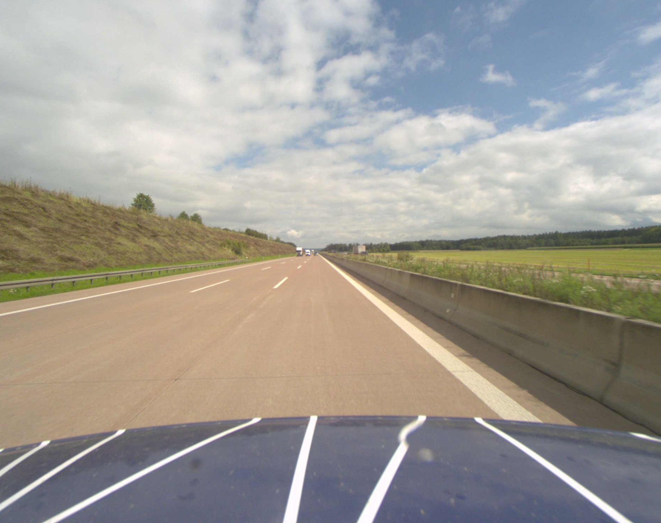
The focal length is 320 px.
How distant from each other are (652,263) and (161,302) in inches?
3171

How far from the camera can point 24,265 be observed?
18.6m

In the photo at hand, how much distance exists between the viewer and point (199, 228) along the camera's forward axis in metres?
71.4

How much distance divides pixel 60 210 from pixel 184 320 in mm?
32335

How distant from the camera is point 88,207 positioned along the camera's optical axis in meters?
36.2

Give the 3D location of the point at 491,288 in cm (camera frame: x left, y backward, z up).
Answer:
(-337, -698, -56)

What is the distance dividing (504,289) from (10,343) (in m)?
10.1

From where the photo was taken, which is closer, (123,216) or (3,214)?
(3,214)

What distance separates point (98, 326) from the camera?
25.5ft

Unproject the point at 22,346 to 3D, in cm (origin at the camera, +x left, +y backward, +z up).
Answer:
(613, -607, -169)

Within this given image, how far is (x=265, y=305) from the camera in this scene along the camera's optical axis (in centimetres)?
1012

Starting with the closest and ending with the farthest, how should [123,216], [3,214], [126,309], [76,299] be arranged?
[126,309], [76,299], [3,214], [123,216]

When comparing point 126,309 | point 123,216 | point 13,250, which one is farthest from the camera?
point 123,216

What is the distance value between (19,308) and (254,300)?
860cm

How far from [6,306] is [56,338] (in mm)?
8145

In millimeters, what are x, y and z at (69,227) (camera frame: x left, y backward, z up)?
(23696, -27769, 3062)

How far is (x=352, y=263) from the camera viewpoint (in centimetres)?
2678

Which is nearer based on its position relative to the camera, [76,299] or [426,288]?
[426,288]

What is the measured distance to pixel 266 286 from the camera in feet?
51.9

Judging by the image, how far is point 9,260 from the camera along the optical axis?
1805 centimetres

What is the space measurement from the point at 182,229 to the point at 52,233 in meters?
34.8

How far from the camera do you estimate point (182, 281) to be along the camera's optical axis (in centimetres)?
2008

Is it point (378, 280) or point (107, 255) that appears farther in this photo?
point (107, 255)
